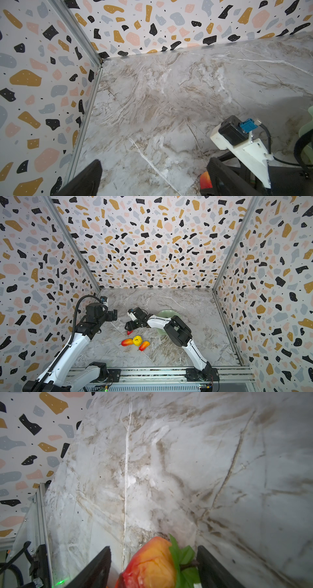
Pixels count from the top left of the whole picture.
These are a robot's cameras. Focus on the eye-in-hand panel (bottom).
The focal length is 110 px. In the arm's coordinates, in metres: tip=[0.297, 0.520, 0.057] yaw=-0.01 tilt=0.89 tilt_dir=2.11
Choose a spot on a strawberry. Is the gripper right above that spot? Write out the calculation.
Strawberry: at (152, 565)
Spot straight below the gripper: (153, 551)
Error right in the picture ≈ 0.005 m
Error up in the picture ≈ -0.006 m
Picture right, in the arm's axes = (cos(yaw), sin(yaw)) = (cos(-0.01), sin(-0.01)) = (1.000, -0.010)
Picture up, in the arm's axes = (-sin(yaw), cos(yaw)) = (0.010, 1.000)
Move = error right · picture right + error up · picture up = 0.005 · (1.000, -0.010) + (-0.006) · (0.010, 1.000) = (0.005, -0.006) m
New position = tip + move = (0.297, 0.520) + (0.005, -0.006) = (0.302, 0.514) m
Distance to move = √(0.005² + (-0.006)²) = 0.008 m
Lined up (within 0.02 m)? 0.008 < 0.02, so yes
